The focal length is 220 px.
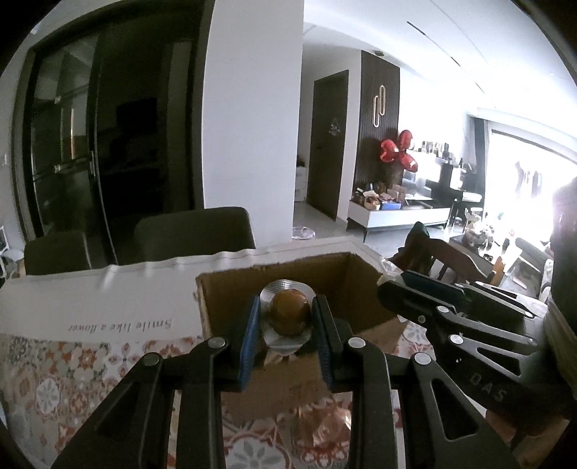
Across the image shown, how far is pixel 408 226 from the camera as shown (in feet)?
8.611

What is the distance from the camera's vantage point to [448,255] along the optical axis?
57.3cm

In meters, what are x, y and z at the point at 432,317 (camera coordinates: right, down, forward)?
(0.079, 0.039, 0.095)

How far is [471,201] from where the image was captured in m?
2.779

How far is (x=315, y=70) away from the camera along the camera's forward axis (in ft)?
8.789

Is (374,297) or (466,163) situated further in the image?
(466,163)

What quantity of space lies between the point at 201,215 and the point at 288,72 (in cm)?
111.5

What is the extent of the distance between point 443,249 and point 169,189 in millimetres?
1545

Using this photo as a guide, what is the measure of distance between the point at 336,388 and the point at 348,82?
3.018 m

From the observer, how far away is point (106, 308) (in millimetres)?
362

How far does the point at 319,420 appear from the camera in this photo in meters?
0.212

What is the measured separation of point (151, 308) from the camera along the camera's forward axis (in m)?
0.393

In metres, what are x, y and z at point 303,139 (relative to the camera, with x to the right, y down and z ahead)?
(0.311, -1.801, 3.482)

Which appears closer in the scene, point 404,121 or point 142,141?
point 142,141

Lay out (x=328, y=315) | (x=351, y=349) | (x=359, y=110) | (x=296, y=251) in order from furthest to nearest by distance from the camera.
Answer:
(x=359, y=110) → (x=296, y=251) → (x=328, y=315) → (x=351, y=349)

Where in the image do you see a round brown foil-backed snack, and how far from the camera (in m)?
(288, 311), 0.120 m

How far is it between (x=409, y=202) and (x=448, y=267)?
257.4cm

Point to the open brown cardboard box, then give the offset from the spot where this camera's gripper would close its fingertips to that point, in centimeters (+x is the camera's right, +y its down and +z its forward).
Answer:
(240,287), offset (-5.9, 2.2, 15.6)

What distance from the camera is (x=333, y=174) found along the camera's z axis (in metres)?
2.906
